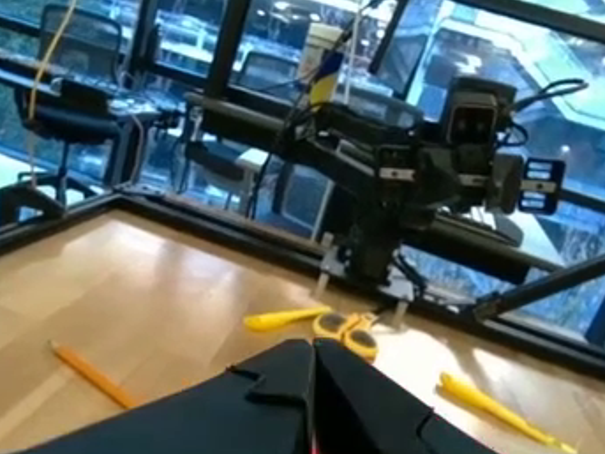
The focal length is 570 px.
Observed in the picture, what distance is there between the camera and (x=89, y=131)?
2.370 m

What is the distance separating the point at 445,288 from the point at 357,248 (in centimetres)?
15.7

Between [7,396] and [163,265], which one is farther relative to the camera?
[163,265]

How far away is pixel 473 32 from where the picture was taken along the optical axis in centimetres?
349.0

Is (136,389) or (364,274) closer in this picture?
(136,389)

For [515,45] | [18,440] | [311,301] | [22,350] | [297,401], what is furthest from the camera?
[515,45]

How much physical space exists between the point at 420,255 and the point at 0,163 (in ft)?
10.878

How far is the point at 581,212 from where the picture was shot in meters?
3.536

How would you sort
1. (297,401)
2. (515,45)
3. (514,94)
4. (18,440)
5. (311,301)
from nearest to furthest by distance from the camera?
(297,401), (18,440), (514,94), (311,301), (515,45)

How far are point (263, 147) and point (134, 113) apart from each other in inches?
46.26

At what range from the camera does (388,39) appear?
3.639 ft

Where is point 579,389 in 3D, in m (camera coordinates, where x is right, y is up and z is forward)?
(0.329, -0.195, 0.705)

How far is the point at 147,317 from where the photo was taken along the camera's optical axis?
1.728 ft

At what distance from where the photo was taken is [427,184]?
0.606m

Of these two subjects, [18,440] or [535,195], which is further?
[535,195]

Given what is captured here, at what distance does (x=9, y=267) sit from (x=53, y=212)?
0.124 meters

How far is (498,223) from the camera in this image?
112.1cm

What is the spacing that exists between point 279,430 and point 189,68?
3.708 metres

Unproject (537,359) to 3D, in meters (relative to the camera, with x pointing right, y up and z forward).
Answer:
(0.300, -0.172, 0.758)

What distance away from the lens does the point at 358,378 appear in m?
0.085

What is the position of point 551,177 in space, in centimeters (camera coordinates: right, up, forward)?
(24.8, 4.8, 60.6)

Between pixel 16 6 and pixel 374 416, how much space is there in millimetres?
3934

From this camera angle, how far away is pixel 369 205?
0.772 meters
